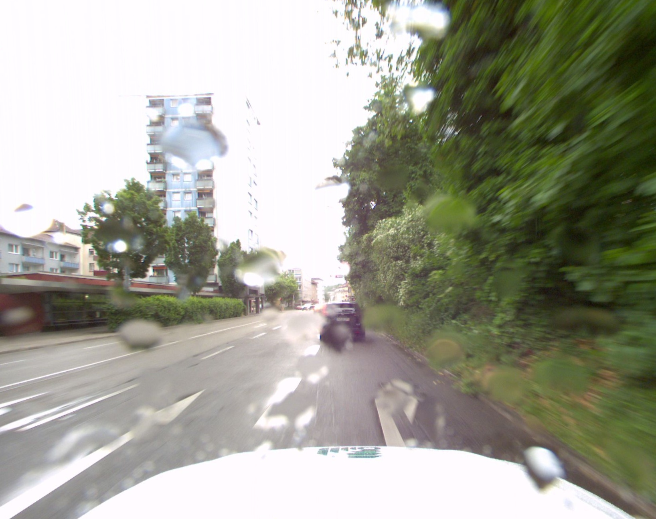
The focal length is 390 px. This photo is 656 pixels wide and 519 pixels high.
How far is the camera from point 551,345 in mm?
5367

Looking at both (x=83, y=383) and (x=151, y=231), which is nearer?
(x=83, y=383)

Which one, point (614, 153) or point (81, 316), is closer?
point (614, 153)

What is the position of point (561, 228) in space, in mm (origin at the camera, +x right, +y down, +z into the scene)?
(2940, -375, 4829)

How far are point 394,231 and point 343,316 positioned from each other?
371 centimetres

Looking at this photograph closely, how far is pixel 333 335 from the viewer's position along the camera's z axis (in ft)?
47.1

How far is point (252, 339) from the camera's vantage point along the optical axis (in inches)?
637

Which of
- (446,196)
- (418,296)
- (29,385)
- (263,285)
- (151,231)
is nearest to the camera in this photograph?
(446,196)

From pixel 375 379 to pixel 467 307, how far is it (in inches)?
161

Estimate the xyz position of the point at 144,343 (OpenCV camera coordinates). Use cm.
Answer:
(-727, 337, 1560)

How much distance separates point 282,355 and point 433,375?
5.01 metres

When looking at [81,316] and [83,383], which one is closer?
[83,383]

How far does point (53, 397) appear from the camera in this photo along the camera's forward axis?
6589 millimetres

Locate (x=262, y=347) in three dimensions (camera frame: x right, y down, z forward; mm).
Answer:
(-2257, 3012, 13333)

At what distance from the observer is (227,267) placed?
51884mm

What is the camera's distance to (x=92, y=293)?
1147 inches

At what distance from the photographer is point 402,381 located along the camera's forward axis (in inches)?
284

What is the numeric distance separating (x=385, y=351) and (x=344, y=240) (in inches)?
1612

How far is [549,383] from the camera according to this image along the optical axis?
4.74m

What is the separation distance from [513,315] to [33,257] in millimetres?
74798

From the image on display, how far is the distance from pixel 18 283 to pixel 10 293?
5460 millimetres

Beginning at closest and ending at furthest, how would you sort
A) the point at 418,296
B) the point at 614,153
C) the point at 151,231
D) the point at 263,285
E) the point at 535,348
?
the point at 614,153 → the point at 535,348 → the point at 418,296 → the point at 151,231 → the point at 263,285

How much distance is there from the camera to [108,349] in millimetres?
13979
